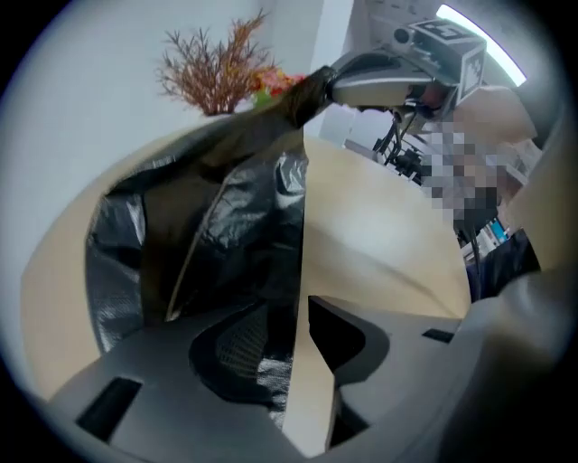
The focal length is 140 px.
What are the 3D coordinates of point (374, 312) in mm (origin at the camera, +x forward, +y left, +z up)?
(135, -109, -102)

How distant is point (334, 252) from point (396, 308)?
117mm

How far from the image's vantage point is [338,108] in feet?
3.200

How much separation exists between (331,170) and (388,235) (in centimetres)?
18.6

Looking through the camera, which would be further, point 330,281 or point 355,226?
point 355,226

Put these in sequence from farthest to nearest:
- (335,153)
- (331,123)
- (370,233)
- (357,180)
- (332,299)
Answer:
(331,123) > (335,153) > (357,180) > (370,233) > (332,299)

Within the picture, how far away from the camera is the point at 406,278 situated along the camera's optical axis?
0.530 feet

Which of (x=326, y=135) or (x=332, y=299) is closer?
(x=332, y=299)

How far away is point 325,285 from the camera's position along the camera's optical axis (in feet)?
0.481

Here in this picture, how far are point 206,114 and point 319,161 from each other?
0.902 ft

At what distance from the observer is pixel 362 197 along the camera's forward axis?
250mm

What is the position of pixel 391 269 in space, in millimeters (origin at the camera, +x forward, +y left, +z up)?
(168, -157, -60)

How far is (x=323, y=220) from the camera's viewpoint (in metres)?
0.201

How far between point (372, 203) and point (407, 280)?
0.509 ft

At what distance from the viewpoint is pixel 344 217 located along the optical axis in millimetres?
211

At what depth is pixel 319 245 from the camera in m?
0.175

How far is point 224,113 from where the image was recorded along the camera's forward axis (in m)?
0.220
